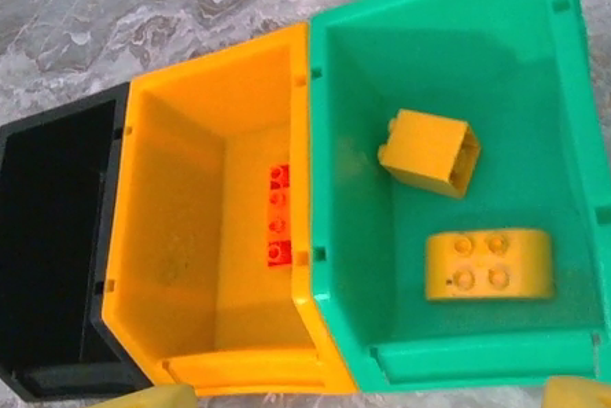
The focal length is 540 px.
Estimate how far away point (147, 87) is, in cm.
30.7
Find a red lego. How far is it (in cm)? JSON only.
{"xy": [278, 216], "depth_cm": 31.1}
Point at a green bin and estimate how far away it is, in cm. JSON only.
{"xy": [527, 52], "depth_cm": 28.2}
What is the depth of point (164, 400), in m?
0.082
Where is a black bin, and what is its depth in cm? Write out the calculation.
Pixel: (7, 245)
Endpoints: (37, 114), (58, 400)
Apparent size = sqrt((58 - 37)^2 + (400 - 114)^2) = 287 px
Physical size ≈ 18.4 cm
Depth = focal length * physical size / apparent size = 540 * 18.4 / 287 = 34.6 cm
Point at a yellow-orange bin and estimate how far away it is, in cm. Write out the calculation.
Pixel: (184, 245)
Endpoints: (189, 60), (234, 393)
Apparent size = sqrt((234 - 189)^2 + (393 - 60)^2) = 336 px
Physical size ≈ 18.1 cm
Depth = focal length * physical size / apparent size = 540 * 18.1 / 336 = 29.1 cm
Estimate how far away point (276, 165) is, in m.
0.349
